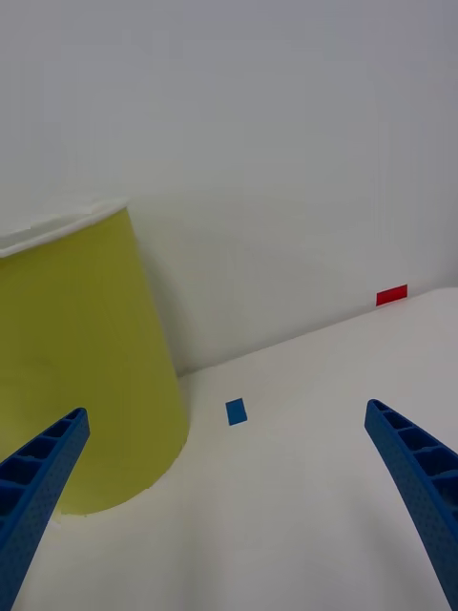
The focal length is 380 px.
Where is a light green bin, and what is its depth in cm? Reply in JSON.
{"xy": [86, 371], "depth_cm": 26.9}
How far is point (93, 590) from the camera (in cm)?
26.0
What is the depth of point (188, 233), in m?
0.419
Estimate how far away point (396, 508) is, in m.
0.253
